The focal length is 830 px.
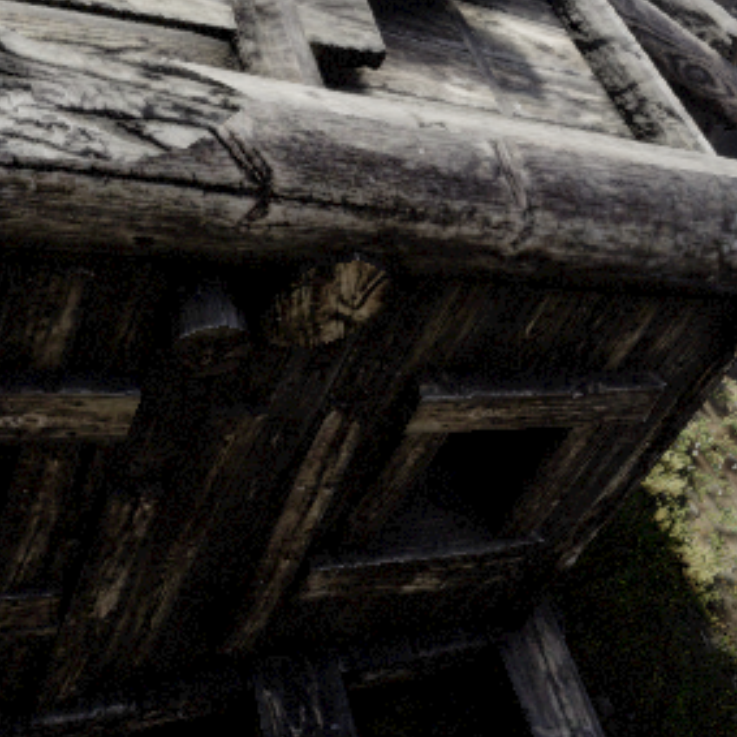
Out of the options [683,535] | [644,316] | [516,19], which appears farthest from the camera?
[683,535]

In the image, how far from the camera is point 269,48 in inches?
108

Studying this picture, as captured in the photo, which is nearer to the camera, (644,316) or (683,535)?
(644,316)

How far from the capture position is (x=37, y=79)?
198 centimetres

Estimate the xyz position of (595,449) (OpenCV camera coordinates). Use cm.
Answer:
(104, 33, 409)

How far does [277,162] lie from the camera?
85.4 inches

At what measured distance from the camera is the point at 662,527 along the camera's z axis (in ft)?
24.2

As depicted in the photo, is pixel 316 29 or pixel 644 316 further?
pixel 644 316

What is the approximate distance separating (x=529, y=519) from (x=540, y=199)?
212 cm

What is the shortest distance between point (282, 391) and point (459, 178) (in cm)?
99

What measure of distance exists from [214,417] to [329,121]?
1.13 meters

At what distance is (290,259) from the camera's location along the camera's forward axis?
2.39 m

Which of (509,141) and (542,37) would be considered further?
(542,37)

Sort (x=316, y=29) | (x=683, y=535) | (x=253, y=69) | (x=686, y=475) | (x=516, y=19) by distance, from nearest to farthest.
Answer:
1. (x=253, y=69)
2. (x=316, y=29)
3. (x=516, y=19)
4. (x=683, y=535)
5. (x=686, y=475)

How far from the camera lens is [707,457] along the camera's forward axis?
27.8ft

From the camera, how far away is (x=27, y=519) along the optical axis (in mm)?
2905

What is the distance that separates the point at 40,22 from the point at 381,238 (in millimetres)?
1291

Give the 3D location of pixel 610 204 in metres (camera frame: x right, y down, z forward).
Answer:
(0.83, -0.58, 2.84)

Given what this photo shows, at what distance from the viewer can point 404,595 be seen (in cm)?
462

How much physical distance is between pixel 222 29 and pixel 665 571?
5.38m

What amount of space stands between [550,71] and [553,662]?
339cm

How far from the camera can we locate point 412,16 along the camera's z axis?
12.1ft

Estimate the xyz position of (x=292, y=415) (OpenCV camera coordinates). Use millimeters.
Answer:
(-279, 145, 3095)
